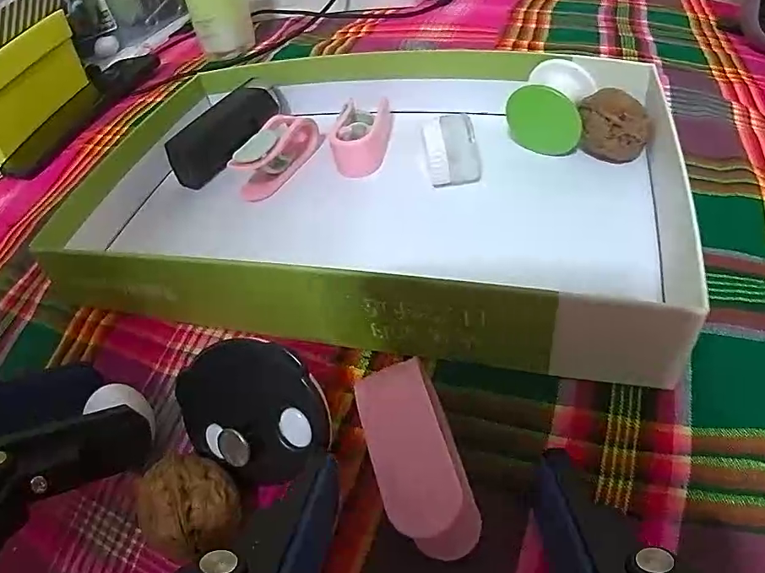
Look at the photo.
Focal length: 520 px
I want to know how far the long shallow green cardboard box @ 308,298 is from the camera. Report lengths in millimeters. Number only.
143
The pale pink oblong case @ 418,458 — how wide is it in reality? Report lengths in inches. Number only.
0.8
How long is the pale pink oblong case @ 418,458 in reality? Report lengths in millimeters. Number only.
49
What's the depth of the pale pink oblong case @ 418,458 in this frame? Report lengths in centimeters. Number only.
11.3
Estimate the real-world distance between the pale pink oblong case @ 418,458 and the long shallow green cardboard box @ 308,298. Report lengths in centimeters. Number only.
5.7
